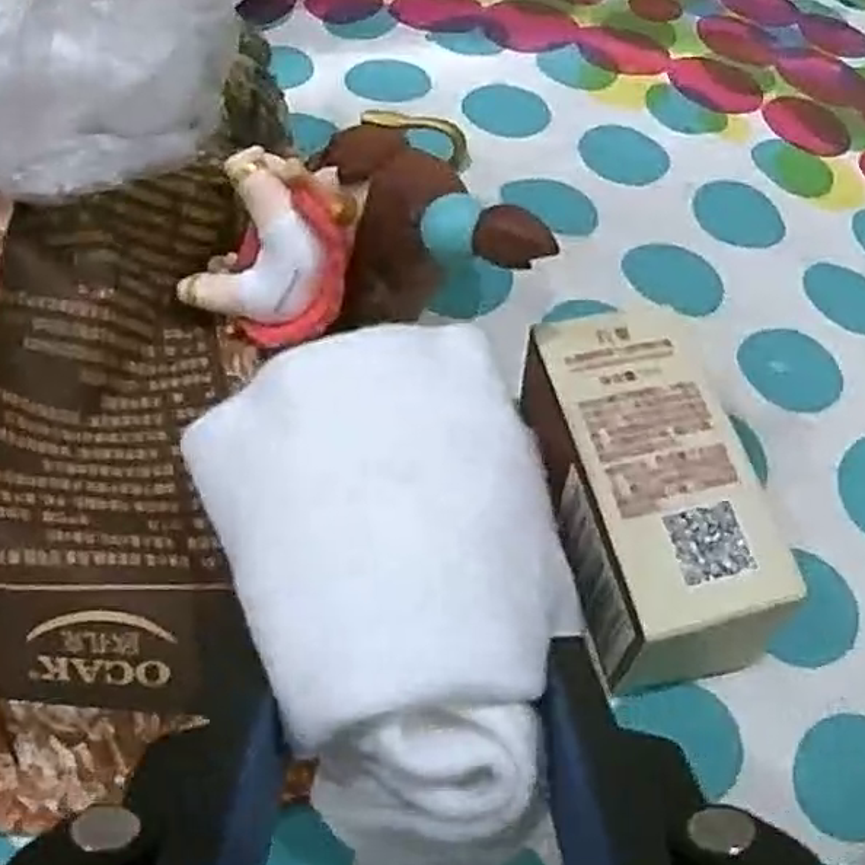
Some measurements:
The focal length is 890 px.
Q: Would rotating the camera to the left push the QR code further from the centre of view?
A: yes
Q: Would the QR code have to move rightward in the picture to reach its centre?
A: no
